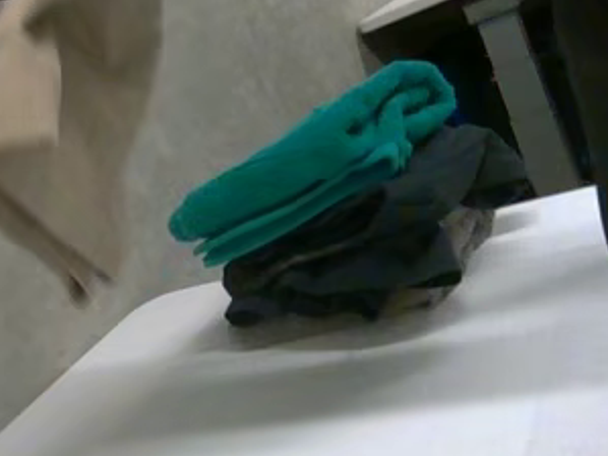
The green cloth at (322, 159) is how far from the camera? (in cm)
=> 59 cm
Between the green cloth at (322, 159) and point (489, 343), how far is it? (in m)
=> 0.17 m
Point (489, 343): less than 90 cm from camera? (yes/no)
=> Yes
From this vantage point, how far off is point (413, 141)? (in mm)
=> 635 mm
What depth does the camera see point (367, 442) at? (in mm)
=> 493 mm
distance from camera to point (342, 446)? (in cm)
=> 50 cm
